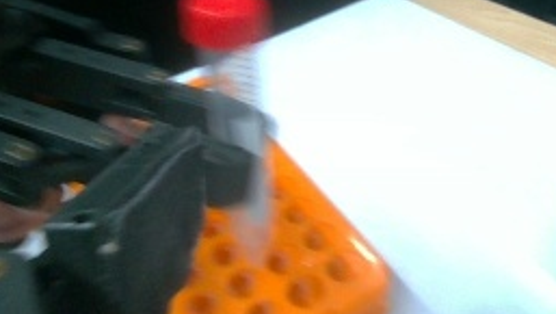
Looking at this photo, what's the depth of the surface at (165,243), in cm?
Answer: 8
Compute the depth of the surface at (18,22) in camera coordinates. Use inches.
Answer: 7
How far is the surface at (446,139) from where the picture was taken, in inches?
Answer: 14
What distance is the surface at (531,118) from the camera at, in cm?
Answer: 35
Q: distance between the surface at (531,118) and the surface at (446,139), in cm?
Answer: 7
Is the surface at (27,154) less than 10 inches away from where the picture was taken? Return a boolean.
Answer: True
